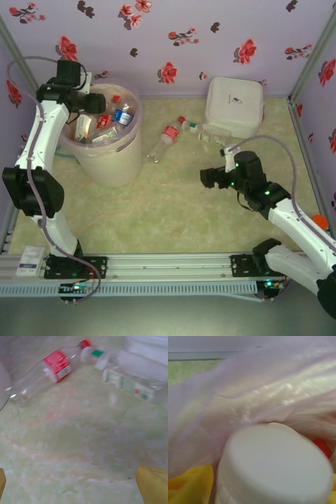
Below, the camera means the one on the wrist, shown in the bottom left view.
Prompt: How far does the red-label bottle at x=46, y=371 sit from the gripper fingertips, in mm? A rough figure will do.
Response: 286 mm

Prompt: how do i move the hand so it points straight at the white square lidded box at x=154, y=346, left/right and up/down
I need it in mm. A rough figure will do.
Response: 154 mm right; 91 mm up

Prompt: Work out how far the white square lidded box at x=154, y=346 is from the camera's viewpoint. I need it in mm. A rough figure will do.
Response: 242 mm

